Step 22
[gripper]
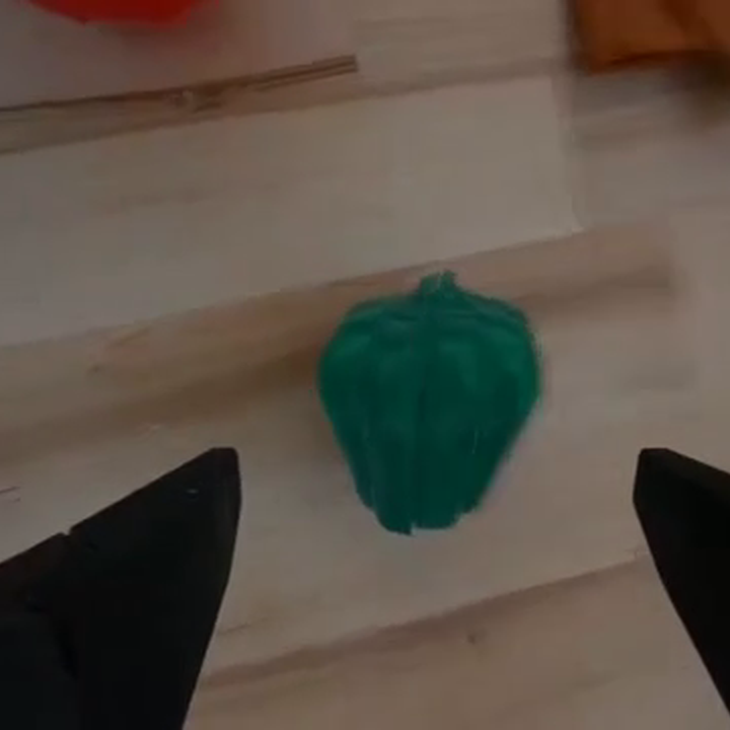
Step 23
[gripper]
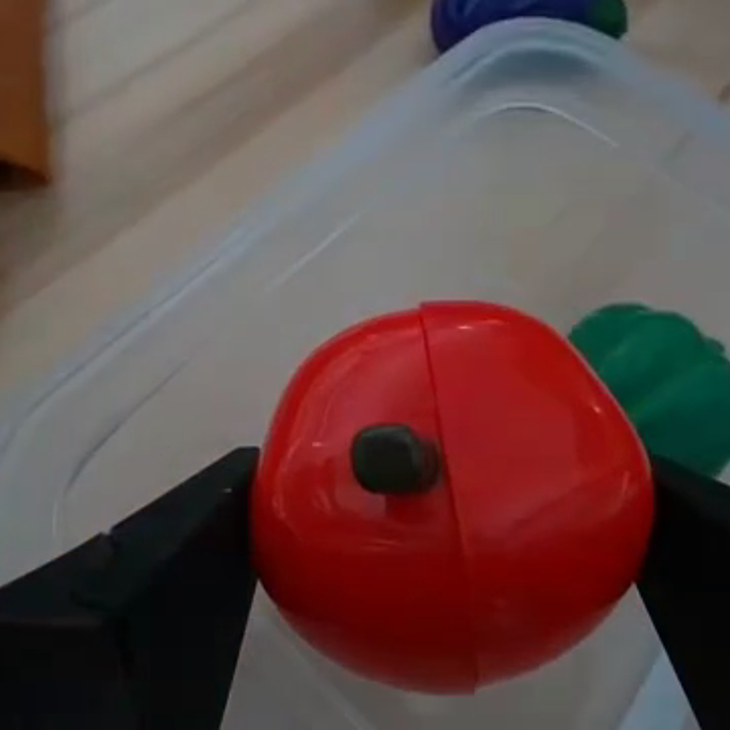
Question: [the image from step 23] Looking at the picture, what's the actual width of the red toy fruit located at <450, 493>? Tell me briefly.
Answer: The physical width of the red toy fruit located at <450, 493> comes out to 52 millimeters.

